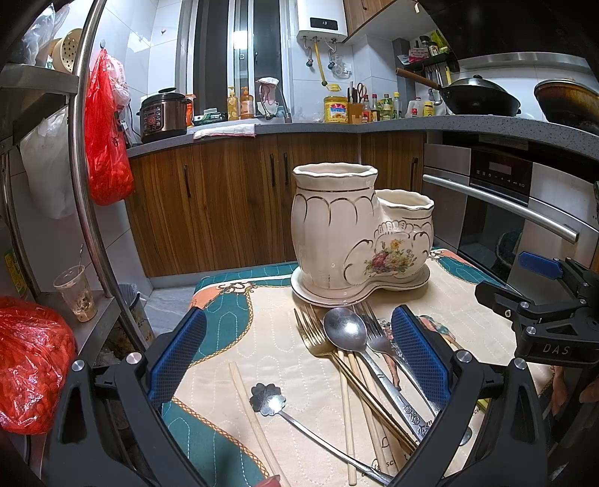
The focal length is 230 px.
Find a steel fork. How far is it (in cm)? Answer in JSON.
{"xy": [378, 333], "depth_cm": 21.6}
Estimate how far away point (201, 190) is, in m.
0.99
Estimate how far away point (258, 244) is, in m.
1.16
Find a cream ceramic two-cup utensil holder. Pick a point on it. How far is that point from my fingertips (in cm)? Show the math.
Where the fingertips would meet: pixel (296, 306), depth: about 13.1 cm
Cream ceramic two-cup utensil holder: pixel (355, 232), depth: about 20.3 cm
Ahead = object depth - fingertip depth = 20.3 - 13.1 = 7.2 cm
Right of the fingertips: about 5.3 cm
Down from the fingertips: about -4.7 cm
Straight-line distance = sqrt(ahead^2 + right^2 + down^2) = sqrt(7.2^2 + 5.3^2 + (-4.7)^2) = 10.1 cm
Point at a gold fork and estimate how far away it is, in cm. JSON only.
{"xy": [312, 337], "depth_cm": 21.7}
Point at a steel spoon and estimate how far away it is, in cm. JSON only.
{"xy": [346, 331], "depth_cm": 20.1}
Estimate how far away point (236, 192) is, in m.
1.03
